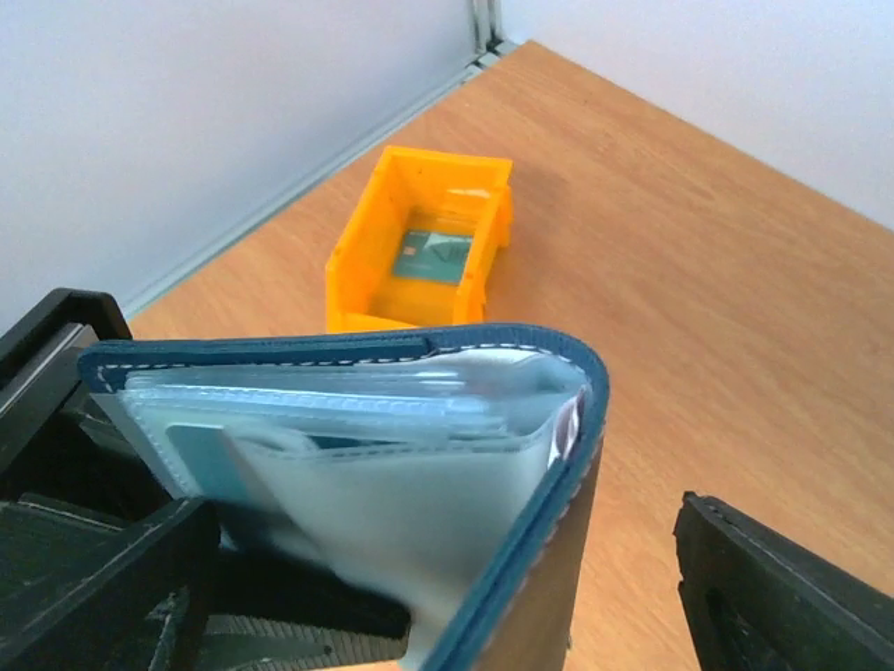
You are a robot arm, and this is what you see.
How far off are the gripper fingertips from the card holder @ 419,475? Reply in plain English.
That's about 2.3 centimeters.
